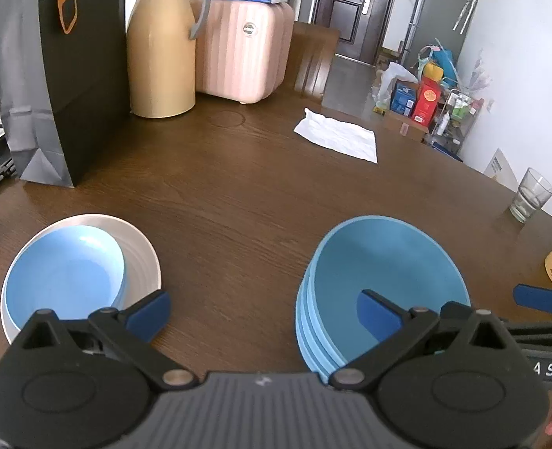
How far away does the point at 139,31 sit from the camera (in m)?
0.408

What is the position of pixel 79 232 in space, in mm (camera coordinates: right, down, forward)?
(-227, 11, 283)

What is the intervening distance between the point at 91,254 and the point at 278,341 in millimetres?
229

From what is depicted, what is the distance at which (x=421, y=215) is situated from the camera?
1.494 feet

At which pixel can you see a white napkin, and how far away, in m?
[337,140], 0.572 m

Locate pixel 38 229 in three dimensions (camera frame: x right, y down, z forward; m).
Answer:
(-0.337, 0.008, 0.314)

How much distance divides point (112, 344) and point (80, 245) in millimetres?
282

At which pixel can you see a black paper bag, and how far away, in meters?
(59,73), 0.265 meters

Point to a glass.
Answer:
(531,198)

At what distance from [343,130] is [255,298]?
0.447 metres

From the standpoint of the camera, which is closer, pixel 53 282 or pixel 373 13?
pixel 53 282

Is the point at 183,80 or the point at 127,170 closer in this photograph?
the point at 127,170

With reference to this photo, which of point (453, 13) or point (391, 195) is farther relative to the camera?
point (453, 13)

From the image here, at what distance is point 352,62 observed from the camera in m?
4.166

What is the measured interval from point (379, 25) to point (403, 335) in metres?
5.120

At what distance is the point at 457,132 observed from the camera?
1813 mm

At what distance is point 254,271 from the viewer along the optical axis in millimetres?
334

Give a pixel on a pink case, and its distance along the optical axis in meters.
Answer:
(243, 49), 0.515 meters

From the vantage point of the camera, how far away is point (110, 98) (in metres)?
0.435

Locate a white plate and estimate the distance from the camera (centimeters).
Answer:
(141, 249), 29.8 centimeters

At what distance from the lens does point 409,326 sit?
0.082 metres

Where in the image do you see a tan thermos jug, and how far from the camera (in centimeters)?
(161,42), 42.9 centimeters

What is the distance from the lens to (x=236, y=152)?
0.490 m
